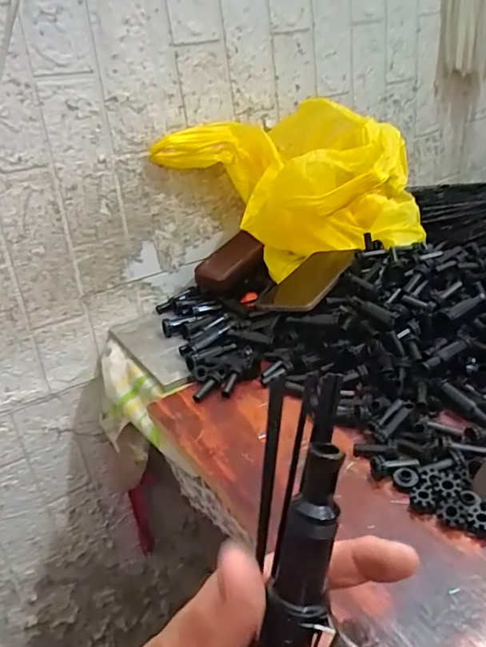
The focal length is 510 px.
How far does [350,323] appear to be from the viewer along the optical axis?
1.872ft

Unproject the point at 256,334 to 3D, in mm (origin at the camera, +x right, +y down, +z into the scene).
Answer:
(17, 13, 621)

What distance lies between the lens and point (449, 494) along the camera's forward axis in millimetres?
373

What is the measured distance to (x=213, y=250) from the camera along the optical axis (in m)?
0.792

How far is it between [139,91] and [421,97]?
532 mm

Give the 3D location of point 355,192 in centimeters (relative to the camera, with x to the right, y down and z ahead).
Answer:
(11.3, -13.2, 50.9)

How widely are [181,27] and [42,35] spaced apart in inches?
6.76

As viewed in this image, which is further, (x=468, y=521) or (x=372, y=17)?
(x=372, y=17)

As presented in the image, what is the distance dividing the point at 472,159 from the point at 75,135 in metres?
0.845

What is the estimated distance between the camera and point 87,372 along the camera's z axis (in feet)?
2.446

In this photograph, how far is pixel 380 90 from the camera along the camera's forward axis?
34.05 inches

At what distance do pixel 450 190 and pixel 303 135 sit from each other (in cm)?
41.5

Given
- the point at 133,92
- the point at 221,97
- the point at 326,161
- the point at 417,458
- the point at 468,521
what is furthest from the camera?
the point at 221,97

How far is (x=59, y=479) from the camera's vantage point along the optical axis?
79.0cm

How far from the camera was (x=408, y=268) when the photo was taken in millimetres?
619

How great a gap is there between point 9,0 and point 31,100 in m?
0.100

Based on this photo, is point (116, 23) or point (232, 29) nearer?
point (116, 23)

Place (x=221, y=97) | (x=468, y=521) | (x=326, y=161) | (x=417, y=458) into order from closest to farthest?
1. (x=468, y=521)
2. (x=417, y=458)
3. (x=326, y=161)
4. (x=221, y=97)

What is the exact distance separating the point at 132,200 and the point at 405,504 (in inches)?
20.48

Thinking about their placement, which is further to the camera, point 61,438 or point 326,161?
point 61,438

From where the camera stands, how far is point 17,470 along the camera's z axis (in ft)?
2.443

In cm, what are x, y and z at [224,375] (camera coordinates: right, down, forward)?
(-2.1, 5.8, 55.8)

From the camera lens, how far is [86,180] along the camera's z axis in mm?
658
